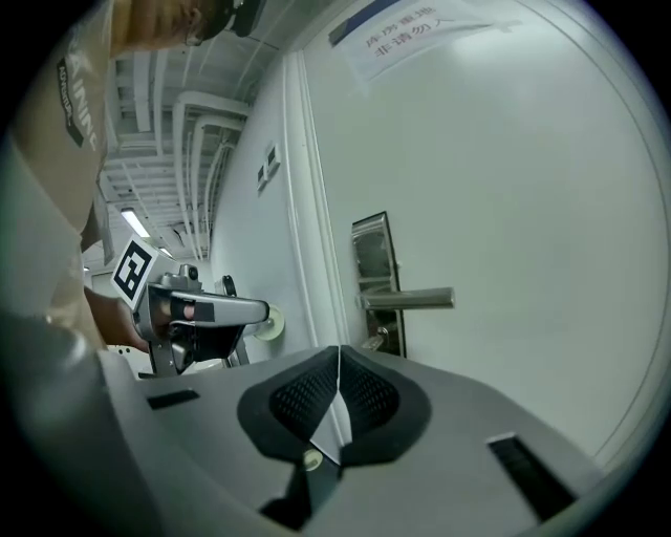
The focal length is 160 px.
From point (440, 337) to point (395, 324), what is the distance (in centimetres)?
7.1

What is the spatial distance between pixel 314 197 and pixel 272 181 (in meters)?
0.287

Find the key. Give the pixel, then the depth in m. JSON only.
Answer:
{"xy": [375, 340], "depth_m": 0.233}

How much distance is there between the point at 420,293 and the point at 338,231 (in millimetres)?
208

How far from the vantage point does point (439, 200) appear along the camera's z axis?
18.0cm

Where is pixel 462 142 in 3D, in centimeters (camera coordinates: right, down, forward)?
(16.1, -16.4, 14.0)

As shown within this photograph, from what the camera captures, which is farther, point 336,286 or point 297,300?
point 297,300

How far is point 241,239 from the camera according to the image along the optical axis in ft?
2.885

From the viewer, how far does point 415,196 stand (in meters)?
0.201

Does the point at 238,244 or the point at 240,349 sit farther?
the point at 238,244

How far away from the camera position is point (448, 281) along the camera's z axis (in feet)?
0.610

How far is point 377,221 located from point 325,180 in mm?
170

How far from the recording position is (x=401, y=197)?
21.7 centimetres

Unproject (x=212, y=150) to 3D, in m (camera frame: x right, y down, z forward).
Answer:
(-1.366, -1.277, 1.196)

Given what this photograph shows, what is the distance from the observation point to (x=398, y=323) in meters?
0.235

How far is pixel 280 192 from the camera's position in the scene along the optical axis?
46.3cm

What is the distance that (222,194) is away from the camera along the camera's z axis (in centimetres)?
145.1

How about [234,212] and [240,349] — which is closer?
[240,349]
